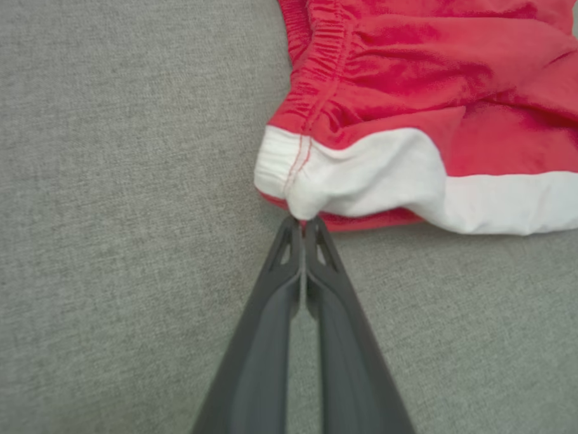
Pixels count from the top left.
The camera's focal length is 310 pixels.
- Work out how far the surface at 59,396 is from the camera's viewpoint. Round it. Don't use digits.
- four inches
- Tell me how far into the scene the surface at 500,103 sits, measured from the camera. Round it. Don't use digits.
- seven inches
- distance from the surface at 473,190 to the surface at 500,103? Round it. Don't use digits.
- three inches
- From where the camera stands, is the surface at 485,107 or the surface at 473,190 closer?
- the surface at 473,190
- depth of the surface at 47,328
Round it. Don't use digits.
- four inches
